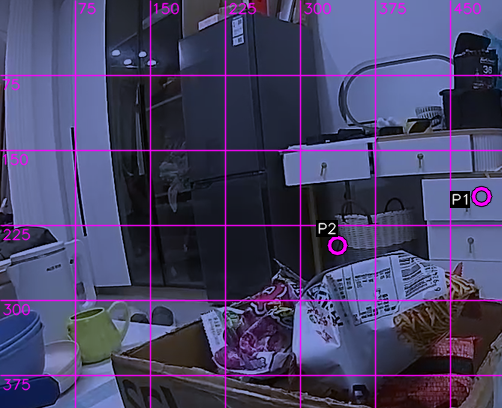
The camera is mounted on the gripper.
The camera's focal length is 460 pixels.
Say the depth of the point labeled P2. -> 2.2 metres
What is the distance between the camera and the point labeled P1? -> 1.5 metres
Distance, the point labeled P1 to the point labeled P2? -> 0.8 metres
